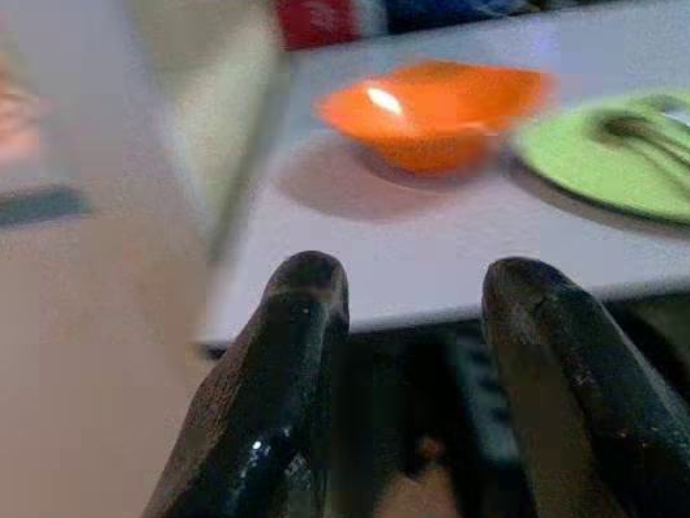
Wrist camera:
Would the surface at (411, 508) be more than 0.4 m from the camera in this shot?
yes
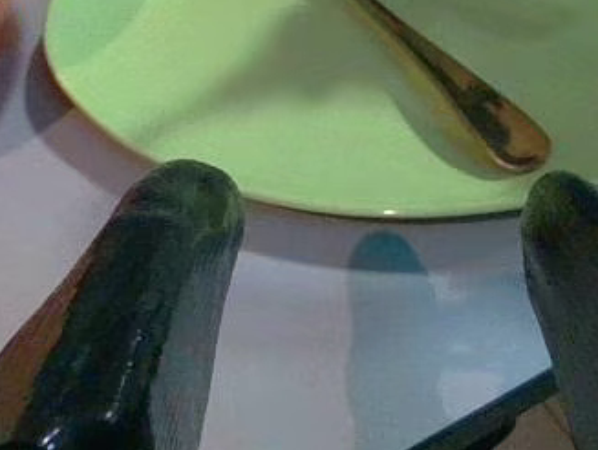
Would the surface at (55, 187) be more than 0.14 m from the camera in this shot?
yes
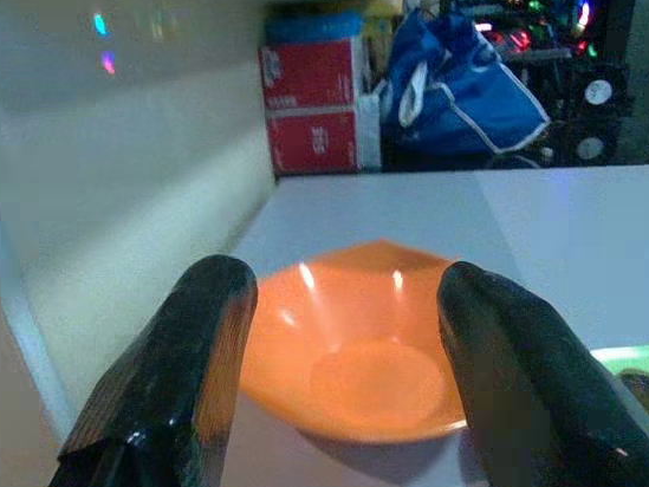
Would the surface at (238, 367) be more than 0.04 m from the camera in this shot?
yes
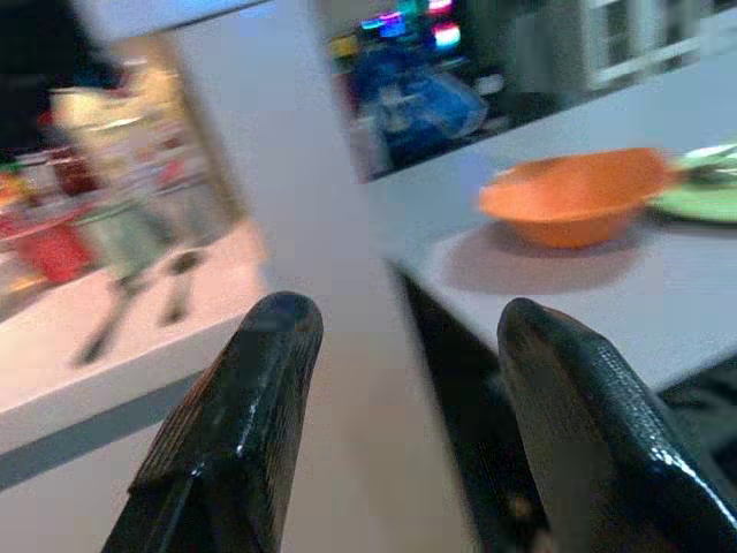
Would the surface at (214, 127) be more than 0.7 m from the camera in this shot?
no
